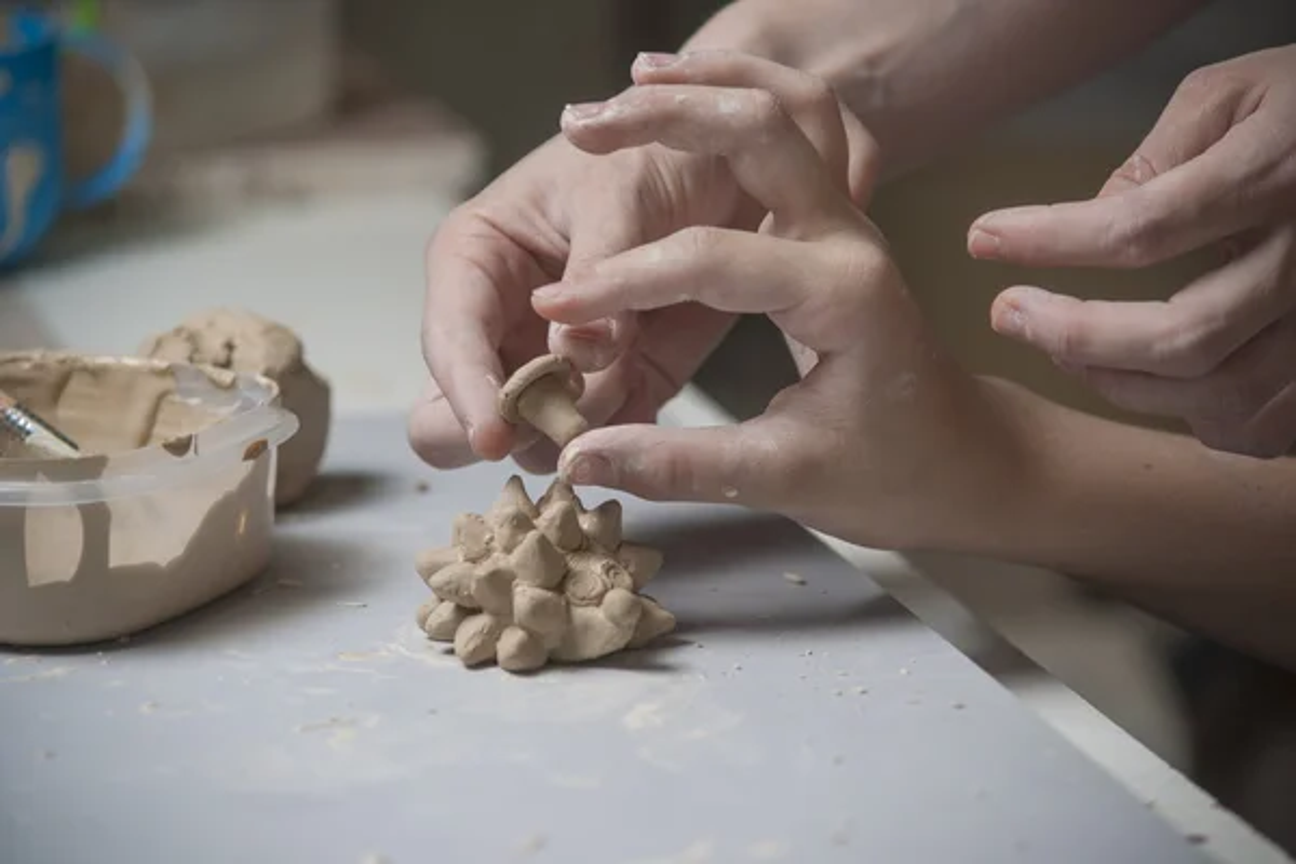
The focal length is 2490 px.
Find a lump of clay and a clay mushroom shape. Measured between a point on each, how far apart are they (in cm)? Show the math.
Lump of clay: at (541, 584), depth ≈ 61.8 cm
Clay mushroom shape: at (545, 398), depth ≈ 64.1 cm
Gap in the image plane ≈ 4.6 cm
Depth gap = 64.1 - 61.8 = 2.3 cm
Distance = √(gap in the image plane² + depth gap²) = √(4.6² + 2.3²) = 5.1 cm
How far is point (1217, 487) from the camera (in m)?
0.700
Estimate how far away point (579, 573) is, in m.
0.628
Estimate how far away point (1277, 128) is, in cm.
57.1
